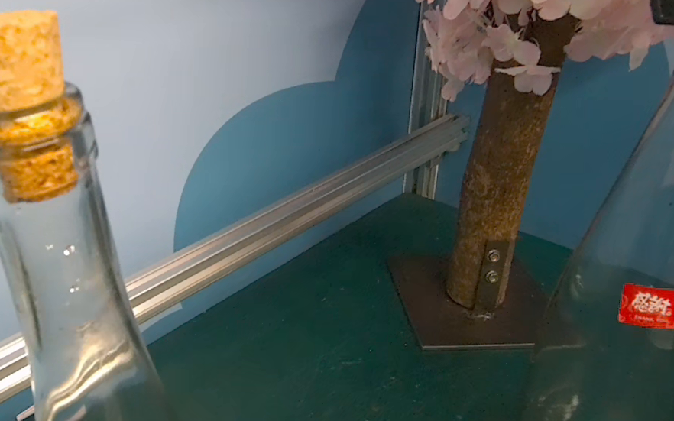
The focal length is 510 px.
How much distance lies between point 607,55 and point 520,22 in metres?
0.058

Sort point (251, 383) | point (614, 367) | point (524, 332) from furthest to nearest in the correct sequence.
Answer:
point (524, 332) → point (251, 383) → point (614, 367)

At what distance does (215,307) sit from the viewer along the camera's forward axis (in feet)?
1.775

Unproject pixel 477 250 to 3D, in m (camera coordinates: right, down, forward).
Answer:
(0.122, 0.035, 0.527)

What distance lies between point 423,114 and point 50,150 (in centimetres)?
69.2

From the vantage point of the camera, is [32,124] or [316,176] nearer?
[32,124]

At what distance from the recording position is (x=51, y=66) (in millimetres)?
92

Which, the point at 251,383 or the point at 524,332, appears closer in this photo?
the point at 251,383

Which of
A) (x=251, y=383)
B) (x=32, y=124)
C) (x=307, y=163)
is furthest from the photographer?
(x=307, y=163)

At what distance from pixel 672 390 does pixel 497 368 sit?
18.4 cm

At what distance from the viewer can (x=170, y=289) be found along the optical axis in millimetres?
456

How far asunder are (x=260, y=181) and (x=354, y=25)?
202mm

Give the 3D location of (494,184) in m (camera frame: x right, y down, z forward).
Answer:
(0.129, -0.021, 0.496)

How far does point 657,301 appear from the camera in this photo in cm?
30.5

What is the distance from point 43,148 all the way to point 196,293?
1.463 ft

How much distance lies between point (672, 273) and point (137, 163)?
370mm

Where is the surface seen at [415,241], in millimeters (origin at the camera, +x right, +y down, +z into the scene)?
(87, 36, 675)

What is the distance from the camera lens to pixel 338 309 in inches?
21.86

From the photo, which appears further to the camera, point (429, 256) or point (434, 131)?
point (434, 131)

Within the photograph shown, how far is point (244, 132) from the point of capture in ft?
1.730

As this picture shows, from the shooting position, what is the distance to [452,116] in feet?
2.500

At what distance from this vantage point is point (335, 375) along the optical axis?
48.0 cm

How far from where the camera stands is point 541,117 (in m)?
0.468
